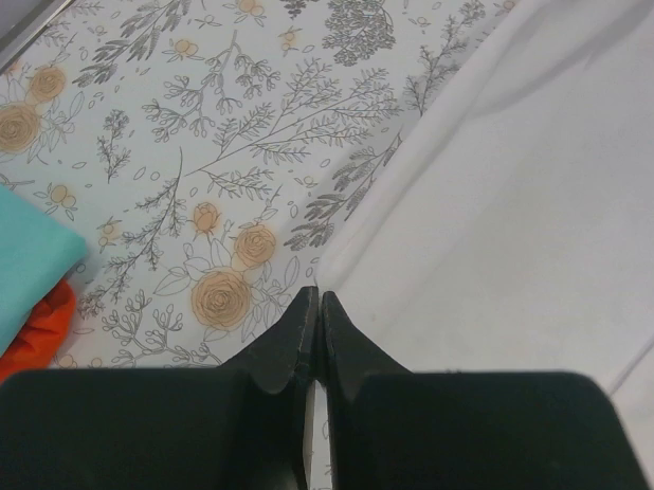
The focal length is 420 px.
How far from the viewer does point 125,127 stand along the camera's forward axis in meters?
0.294

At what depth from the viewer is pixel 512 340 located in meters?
0.256

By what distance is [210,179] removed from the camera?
284mm

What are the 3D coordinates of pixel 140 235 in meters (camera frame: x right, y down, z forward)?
(-0.126, -0.006, 0.278)

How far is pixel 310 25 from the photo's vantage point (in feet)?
1.000

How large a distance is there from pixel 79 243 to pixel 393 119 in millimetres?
216

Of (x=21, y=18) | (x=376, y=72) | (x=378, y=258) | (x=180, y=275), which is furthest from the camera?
(x=21, y=18)

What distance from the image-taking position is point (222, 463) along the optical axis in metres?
0.029

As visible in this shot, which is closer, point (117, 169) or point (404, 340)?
point (404, 340)

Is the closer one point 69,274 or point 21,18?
point 69,274

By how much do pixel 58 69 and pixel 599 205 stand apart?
39.4 cm

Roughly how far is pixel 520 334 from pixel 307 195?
161 mm

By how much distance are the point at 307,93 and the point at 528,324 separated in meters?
0.212

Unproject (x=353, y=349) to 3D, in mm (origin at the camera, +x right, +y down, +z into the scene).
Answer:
(6, 22, 89)

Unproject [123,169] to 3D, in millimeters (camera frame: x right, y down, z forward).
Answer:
(-143, -53, 287)

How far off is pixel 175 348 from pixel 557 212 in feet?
0.859

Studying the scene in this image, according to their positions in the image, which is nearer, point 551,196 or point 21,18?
point 551,196

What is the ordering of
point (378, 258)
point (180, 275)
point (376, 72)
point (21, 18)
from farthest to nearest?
point (21, 18) → point (376, 72) → point (180, 275) → point (378, 258)

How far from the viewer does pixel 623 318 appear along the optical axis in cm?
25.6

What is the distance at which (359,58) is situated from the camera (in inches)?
11.72

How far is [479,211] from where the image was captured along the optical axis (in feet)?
0.885

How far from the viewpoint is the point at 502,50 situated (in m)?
0.267

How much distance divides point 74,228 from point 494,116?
0.294 m
